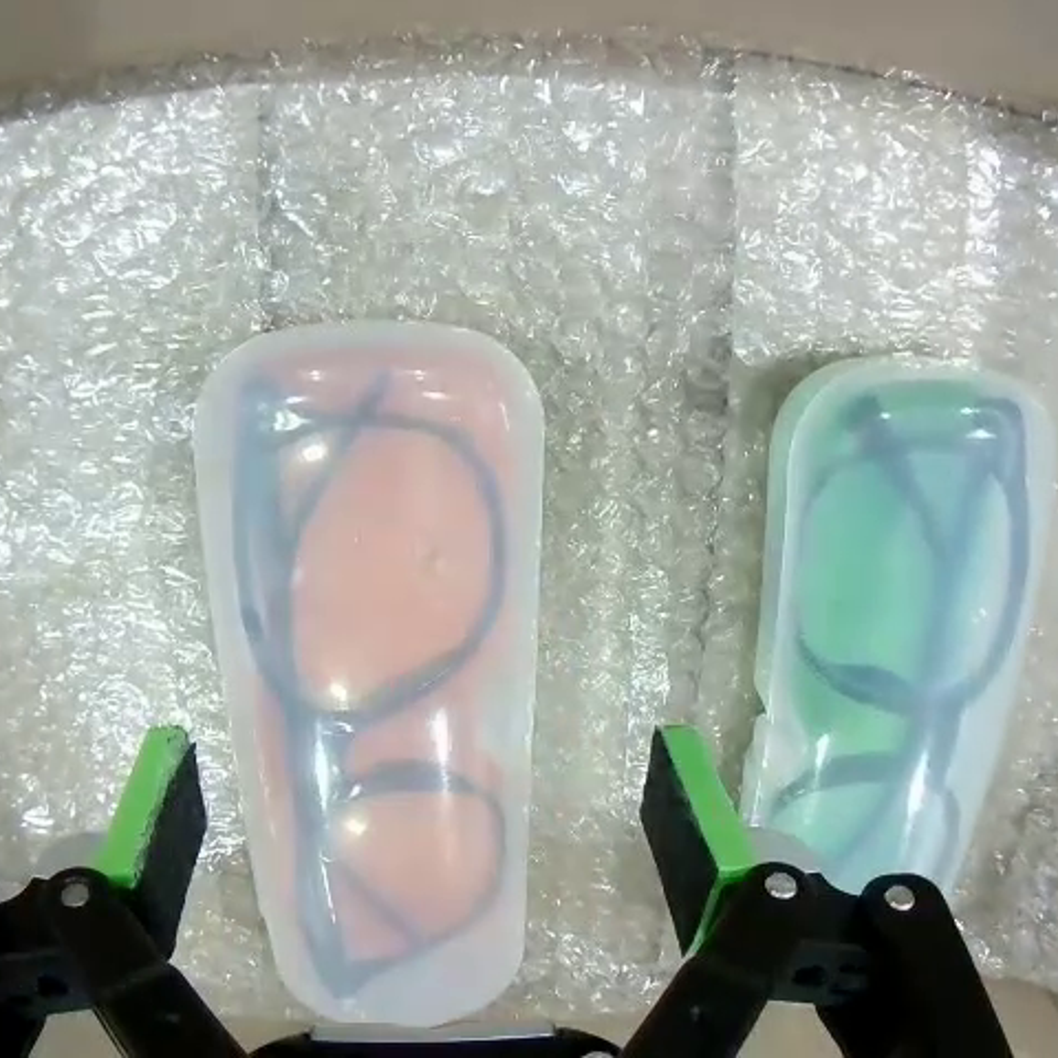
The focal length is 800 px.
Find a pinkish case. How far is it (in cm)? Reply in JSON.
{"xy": [369, 660], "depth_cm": 17.3}
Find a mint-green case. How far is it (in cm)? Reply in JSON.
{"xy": [900, 594], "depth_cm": 14.8}
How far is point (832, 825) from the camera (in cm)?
16.5
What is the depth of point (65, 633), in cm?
16.9
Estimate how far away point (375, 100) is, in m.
0.134
